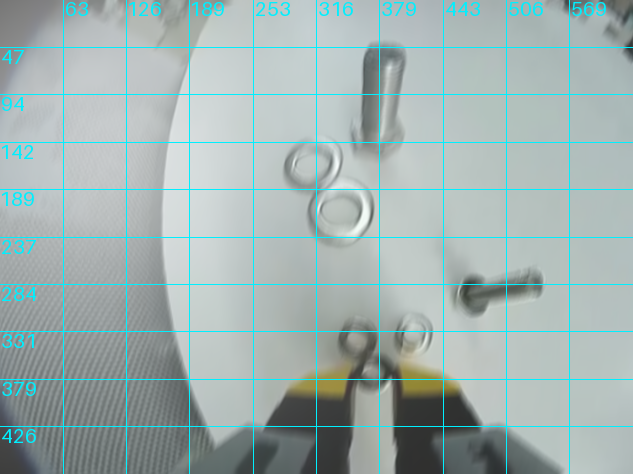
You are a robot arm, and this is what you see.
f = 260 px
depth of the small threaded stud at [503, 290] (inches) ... 3.1
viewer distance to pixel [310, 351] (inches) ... 4.9
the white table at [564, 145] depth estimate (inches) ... 5.1
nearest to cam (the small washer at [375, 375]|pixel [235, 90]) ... small washer at [375, 375]
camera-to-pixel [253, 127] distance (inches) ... 6.9
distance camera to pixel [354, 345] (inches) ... 4.8
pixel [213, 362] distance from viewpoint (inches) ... 5.2
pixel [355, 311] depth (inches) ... 5.0
